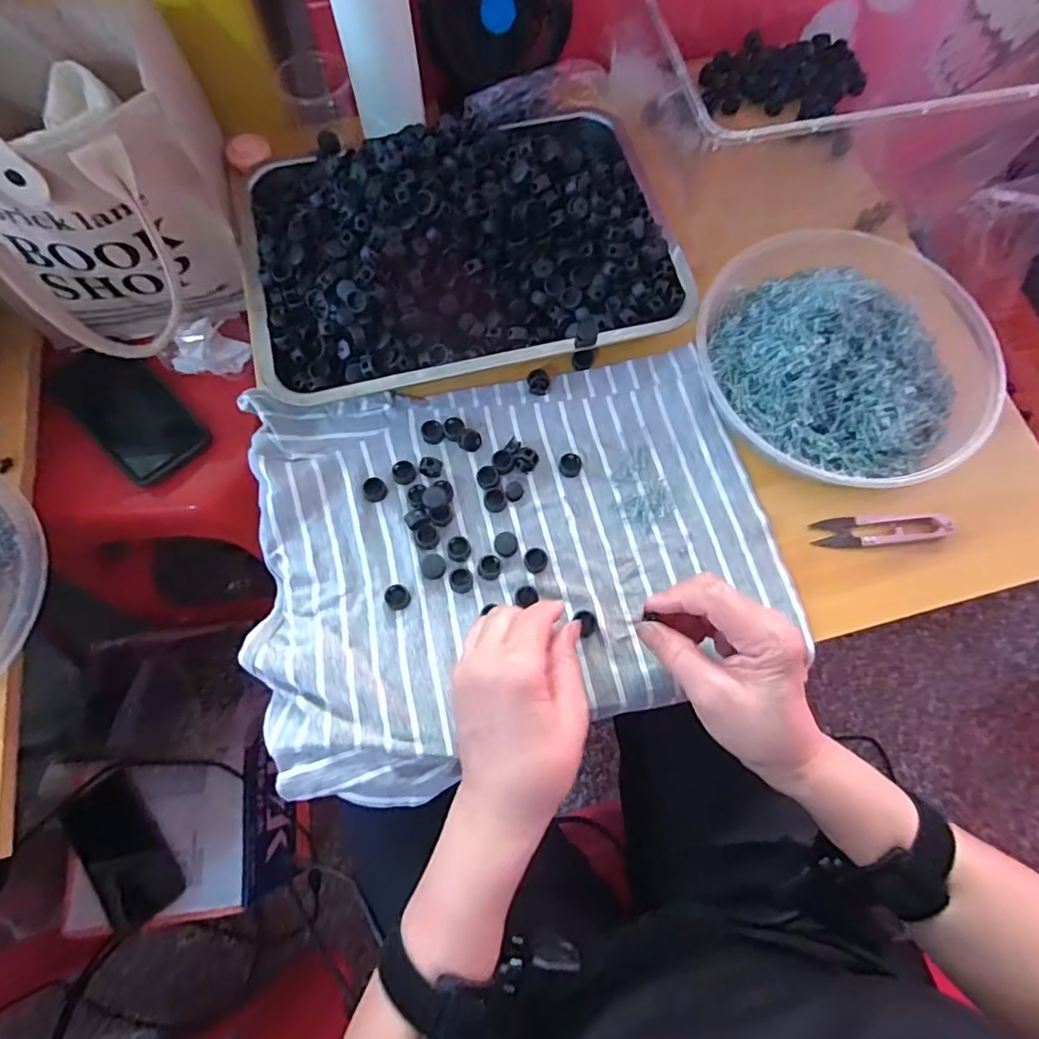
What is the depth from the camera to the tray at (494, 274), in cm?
47.2
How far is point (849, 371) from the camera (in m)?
0.41
